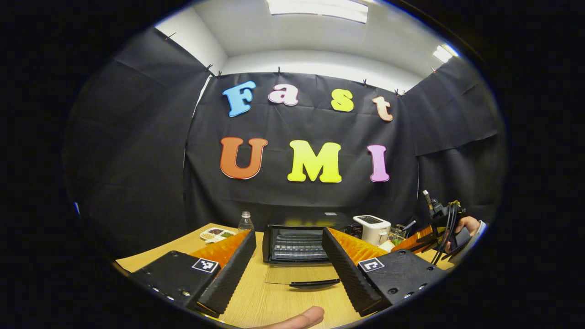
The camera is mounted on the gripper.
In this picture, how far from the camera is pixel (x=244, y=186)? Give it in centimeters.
85 cm
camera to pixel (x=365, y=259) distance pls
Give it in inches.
3 in
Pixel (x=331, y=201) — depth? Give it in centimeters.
85 cm
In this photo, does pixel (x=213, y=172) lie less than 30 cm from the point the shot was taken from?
no
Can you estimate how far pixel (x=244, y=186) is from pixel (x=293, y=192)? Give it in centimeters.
30 cm
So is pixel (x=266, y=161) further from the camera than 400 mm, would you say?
yes
